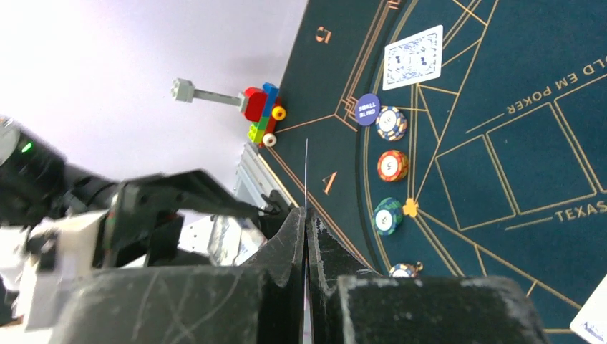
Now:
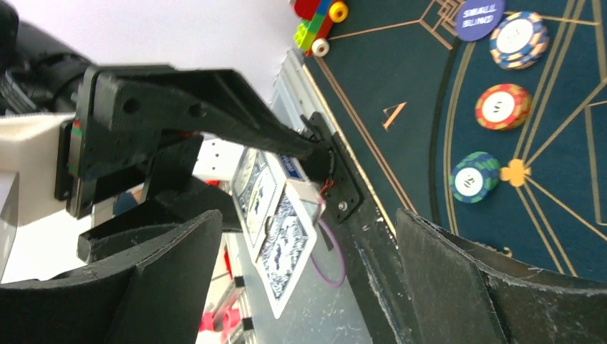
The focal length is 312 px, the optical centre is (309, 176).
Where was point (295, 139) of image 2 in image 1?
[251, 206]
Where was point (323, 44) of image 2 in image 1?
[271, 137]
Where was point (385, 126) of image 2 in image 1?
[326, 192]
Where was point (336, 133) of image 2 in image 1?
[291, 204]
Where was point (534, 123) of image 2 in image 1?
[412, 173]
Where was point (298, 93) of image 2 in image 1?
[257, 177]
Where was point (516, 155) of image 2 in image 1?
[408, 196]
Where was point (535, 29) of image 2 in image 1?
[397, 116]
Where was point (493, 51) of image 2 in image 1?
[379, 131]
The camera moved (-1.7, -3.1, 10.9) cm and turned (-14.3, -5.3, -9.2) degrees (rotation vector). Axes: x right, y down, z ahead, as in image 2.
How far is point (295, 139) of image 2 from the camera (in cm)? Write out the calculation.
Same point in image 1: (251, 206)
Lens distortion: small
With the camera's turn undone = (251, 206) rotated by (14.3, 5.3, 9.2) degrees = (282, 121)
Parallax in y = 121 − 139 = -18 px
Pixels from centre = 121 − 176 = -55 px
Depth = (focal length × move down − pixels from centre × move ahead) ÷ parallax = (312 × (-3.1) − (-55) × 10.9) ÷ (-18) = (-967.2 − (-599.5)) ÷ (-18) = -367.7 ÷ (-18) = 20.4 cm
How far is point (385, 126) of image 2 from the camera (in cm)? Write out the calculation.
Same point in image 1: (326, 192)
Lens distortion: small
With the camera's turn undone = (326, 192) rotated by (14.3, 5.3, 9.2) degrees = (359, 118)
Parallax in x = 359 − 385 = -26 px
Pixels from centre = 359 − 309 = 50 px
Depth = (focal length × move right − pixels from centre × move ahead) ÷ parallax = (312 × (-1.7) − 50 × 10.9) ÷ (-26) = (-530.4 − 545) ÷ (-26) = -1075.4 ÷ (-26) = 41.4 cm
